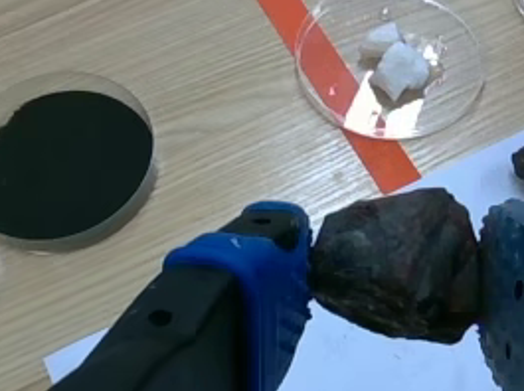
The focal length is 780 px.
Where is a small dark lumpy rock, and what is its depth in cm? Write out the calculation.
Location: (394, 261)
Edge pixels: (311, 265), (477, 265)
Apparent size = 477 - 311 = 166 px
Actual size: about 3.0 cm
Distance = focal length * actual size / apparent size = 780 * 3.0 / 166 = 14.1 cm
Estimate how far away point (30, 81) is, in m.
0.370
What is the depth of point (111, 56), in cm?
38.0
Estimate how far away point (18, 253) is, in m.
0.333
